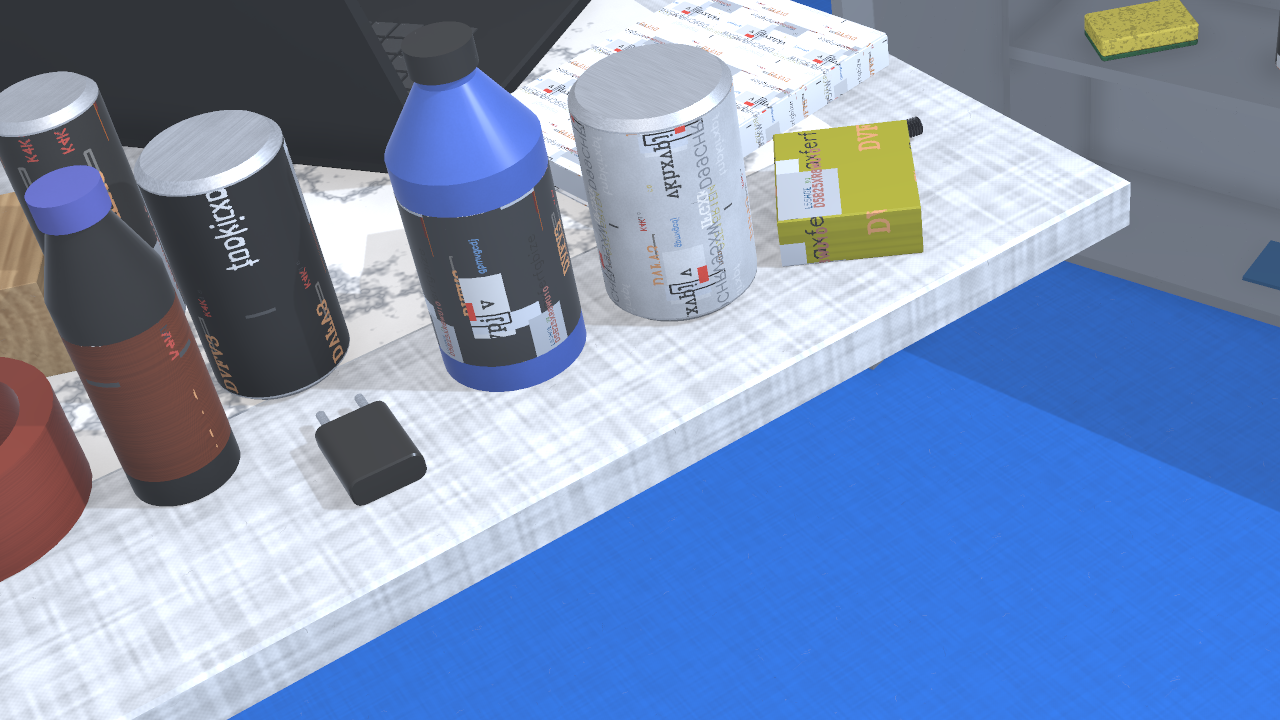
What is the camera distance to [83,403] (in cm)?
79.8

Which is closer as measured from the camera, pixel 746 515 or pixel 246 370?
pixel 246 370

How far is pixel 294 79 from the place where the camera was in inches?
34.34

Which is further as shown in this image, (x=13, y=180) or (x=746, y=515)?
(x=746, y=515)

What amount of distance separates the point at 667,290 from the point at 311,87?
24.3cm

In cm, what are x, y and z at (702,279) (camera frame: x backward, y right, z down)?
(-76.0, 2.9, -3.7)

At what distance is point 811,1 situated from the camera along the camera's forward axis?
2.807 meters

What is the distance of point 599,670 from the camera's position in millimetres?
1731

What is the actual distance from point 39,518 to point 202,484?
69 mm

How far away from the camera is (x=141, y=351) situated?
67.9 cm

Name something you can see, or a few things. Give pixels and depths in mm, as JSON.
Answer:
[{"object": "can", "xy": [665, 180], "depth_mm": 725}]

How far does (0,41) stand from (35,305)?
0.222 m

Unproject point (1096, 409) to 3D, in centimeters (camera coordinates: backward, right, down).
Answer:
(-192.2, 52.8, 5.7)

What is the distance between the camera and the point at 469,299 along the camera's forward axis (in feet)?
2.379

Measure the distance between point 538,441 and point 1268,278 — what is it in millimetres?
1534

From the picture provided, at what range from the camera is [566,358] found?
0.761m

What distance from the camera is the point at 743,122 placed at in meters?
0.868

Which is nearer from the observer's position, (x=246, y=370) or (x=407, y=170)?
(x=407, y=170)
